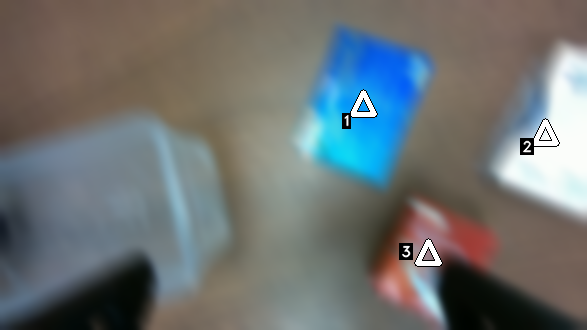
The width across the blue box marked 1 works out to 78 millimetres.
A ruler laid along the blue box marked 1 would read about 111 millimetres.
